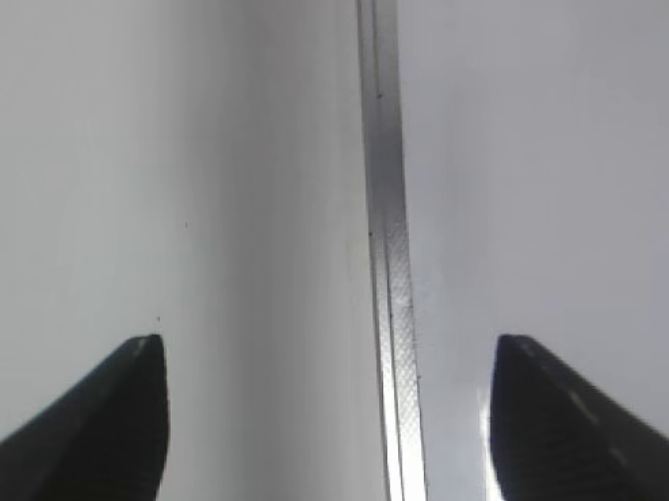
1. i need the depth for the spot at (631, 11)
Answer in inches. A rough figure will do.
12 in
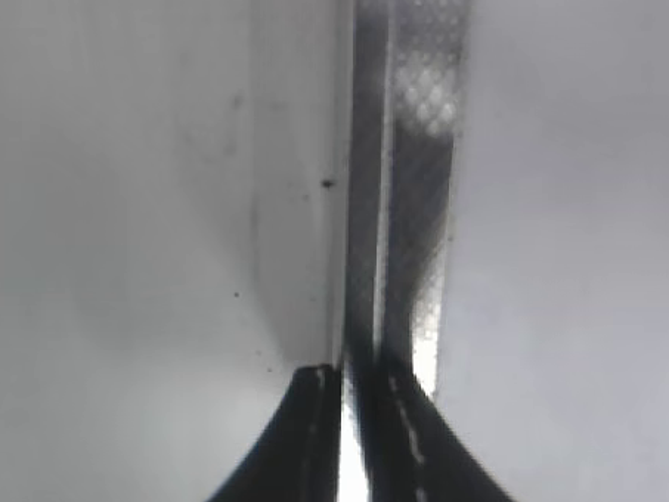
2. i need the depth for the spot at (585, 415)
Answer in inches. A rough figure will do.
5 in
